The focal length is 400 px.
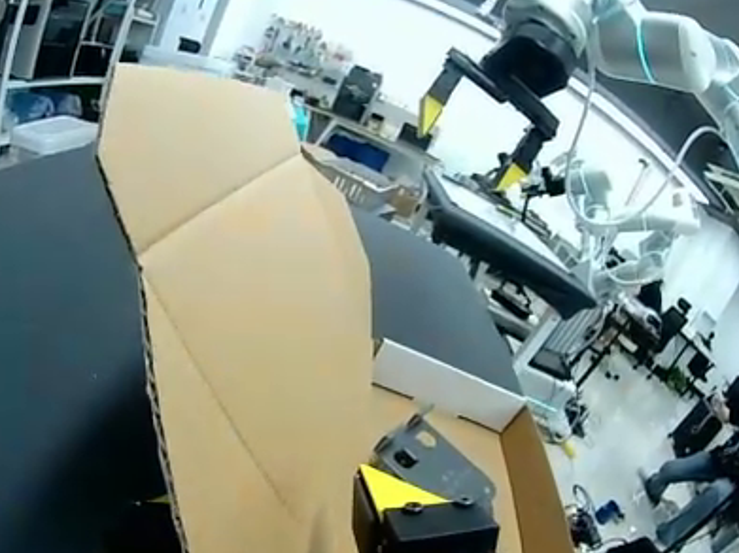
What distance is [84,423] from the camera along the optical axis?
0.501 ft

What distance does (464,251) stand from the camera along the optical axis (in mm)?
1349

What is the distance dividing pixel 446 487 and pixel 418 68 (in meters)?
4.98

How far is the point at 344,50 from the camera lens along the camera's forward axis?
14.257ft

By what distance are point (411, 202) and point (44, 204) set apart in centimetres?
409.5

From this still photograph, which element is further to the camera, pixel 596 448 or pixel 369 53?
pixel 369 53

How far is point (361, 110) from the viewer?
14.036 ft

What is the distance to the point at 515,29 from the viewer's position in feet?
1.02

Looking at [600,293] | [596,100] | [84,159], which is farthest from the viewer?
[596,100]

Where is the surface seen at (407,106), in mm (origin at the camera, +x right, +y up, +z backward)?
(513, 2069, -4548)

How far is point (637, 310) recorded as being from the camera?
1903mm

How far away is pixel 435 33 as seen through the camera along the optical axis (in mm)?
4203

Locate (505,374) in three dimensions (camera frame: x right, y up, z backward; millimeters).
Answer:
(155, -105, -421)

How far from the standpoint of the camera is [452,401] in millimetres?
303

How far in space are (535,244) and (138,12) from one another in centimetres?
367.9

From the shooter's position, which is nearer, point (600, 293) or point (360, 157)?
point (600, 293)

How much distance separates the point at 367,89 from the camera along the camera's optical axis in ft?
13.76

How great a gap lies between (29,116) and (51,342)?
314.8cm

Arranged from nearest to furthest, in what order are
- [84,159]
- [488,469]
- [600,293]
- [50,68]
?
[488,469], [84,159], [600,293], [50,68]

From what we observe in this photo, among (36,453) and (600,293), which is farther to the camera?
(600,293)

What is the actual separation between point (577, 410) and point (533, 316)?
0.62 metres

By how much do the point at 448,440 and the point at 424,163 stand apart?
4.44 m

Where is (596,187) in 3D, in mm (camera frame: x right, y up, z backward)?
(835, 341, -1268)
